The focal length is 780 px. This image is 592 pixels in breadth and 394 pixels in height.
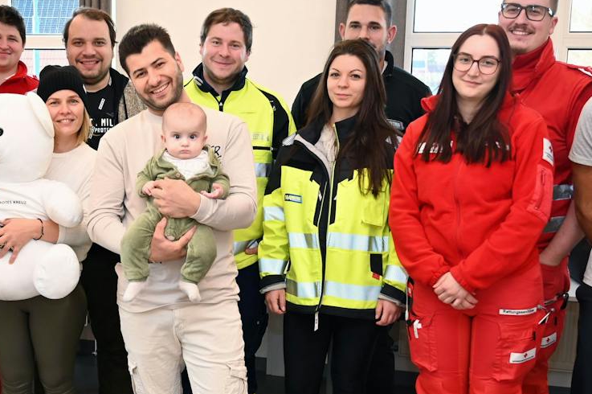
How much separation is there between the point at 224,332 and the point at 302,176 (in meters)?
0.63

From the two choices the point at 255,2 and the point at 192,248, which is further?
the point at 255,2

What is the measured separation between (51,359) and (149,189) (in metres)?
0.87

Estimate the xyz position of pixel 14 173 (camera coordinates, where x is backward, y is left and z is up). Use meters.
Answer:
(-2.46, 0.92, 0.08)

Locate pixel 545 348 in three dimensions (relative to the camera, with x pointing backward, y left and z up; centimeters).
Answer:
(-265, -77, -48)

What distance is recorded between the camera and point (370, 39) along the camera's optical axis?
3.21m

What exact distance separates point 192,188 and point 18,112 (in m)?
0.70

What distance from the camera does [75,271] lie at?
247 centimetres

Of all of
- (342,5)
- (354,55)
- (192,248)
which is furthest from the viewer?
(342,5)

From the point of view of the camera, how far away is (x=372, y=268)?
266 cm

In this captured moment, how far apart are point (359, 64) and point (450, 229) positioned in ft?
1.99

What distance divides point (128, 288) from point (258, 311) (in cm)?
79

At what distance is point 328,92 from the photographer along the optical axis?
2682mm

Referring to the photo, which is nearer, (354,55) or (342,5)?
(354,55)

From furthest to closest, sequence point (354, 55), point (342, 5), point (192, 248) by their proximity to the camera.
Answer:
point (342, 5), point (354, 55), point (192, 248)

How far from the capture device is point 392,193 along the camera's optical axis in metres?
2.55

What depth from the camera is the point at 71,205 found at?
2.51 metres

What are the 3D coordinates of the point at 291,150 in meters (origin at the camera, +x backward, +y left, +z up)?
(-2.67, 0.02, 0.16)

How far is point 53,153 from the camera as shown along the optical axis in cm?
261

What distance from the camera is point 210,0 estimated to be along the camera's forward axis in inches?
180

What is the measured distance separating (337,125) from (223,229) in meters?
0.61

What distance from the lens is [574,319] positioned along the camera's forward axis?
3982 mm

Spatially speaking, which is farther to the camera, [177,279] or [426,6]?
[426,6]
